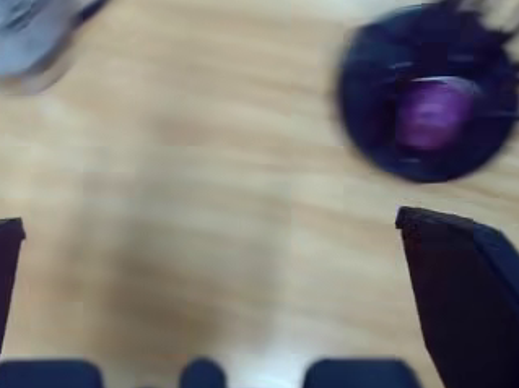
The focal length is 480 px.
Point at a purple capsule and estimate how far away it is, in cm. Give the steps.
Position in the image: (435, 111)
Opposite edges: (422, 150), (446, 78)
Apparent span = sqrt((446 - 422)^2 + (150 - 78)^2) = 76 px
Real span ≈ 3.7 cm
Depth = focal length * real span / apparent span = 480 * 3.7 / 76 = 23.4 cm
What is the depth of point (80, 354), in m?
0.269
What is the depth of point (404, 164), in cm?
27.4
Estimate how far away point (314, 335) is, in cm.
26.7
